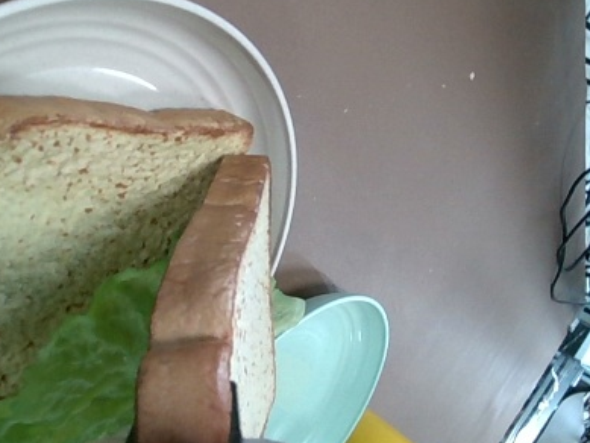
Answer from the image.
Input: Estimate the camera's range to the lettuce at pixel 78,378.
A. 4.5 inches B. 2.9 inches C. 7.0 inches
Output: C
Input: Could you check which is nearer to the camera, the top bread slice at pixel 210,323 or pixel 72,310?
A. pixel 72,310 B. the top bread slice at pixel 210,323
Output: B
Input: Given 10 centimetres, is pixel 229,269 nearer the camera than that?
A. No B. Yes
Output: A
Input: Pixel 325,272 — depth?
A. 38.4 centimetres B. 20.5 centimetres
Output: A
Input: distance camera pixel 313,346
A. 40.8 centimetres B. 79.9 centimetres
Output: A
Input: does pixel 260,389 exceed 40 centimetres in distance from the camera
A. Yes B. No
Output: B
